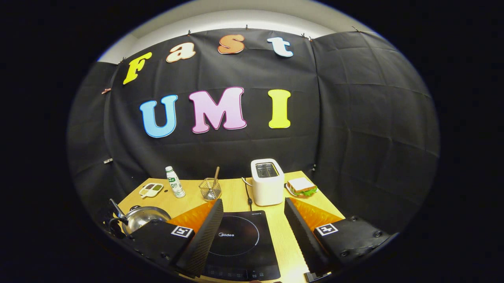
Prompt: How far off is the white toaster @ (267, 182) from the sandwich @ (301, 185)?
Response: 8.1 in

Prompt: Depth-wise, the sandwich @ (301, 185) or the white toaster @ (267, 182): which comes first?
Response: the white toaster

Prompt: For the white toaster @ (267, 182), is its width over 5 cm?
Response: yes

